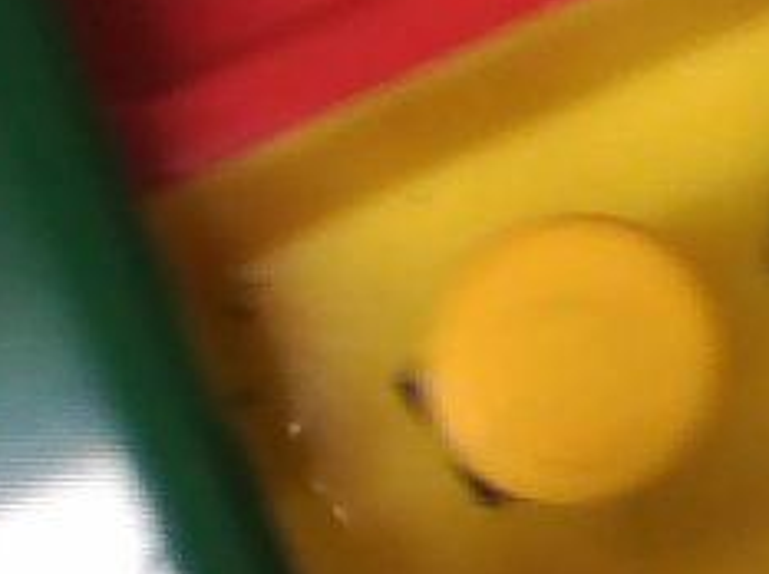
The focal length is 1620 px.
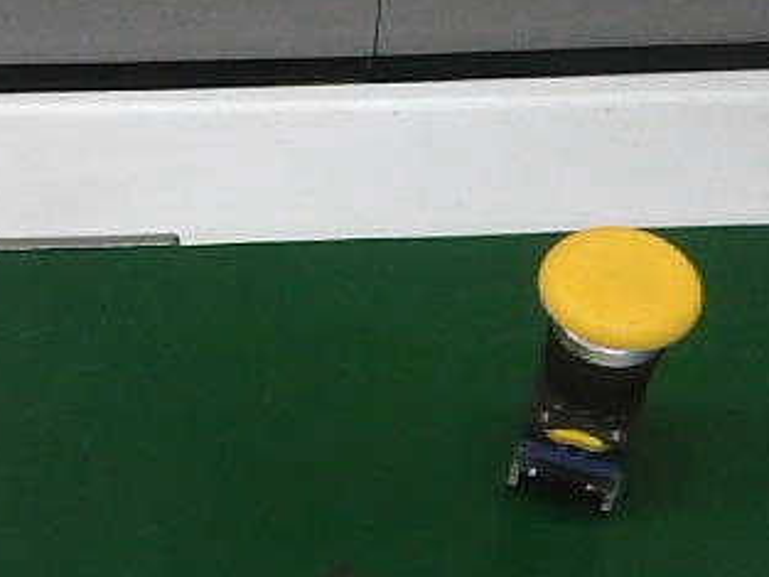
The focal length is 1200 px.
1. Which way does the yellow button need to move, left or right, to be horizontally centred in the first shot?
left
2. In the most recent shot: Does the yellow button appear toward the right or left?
right
